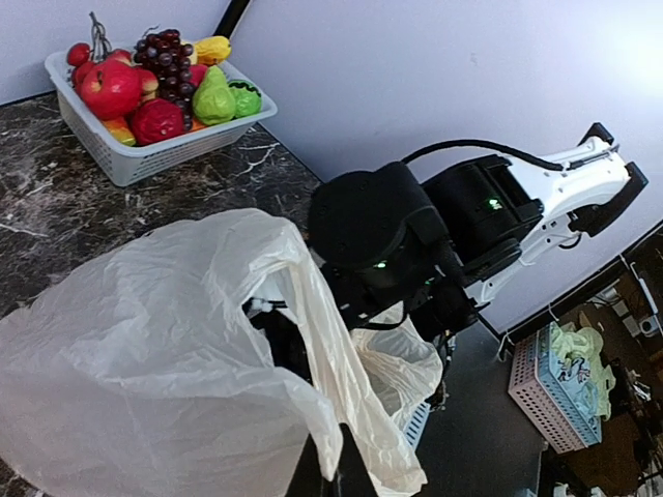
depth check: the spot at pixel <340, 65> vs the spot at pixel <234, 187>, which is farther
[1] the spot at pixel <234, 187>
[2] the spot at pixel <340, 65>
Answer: [2] the spot at pixel <340, 65>
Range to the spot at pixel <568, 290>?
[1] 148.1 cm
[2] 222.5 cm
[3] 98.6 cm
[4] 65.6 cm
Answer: [4] 65.6 cm
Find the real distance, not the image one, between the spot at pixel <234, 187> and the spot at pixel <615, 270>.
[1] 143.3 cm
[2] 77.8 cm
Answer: [2] 77.8 cm
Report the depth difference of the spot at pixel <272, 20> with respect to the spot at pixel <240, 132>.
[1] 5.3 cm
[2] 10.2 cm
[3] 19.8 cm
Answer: [2] 10.2 cm
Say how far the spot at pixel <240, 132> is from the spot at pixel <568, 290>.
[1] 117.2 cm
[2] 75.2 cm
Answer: [2] 75.2 cm
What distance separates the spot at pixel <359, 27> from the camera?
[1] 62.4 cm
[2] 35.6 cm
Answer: [1] 62.4 cm
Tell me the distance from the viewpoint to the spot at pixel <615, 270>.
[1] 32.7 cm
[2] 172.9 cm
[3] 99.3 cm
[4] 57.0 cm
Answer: [4] 57.0 cm
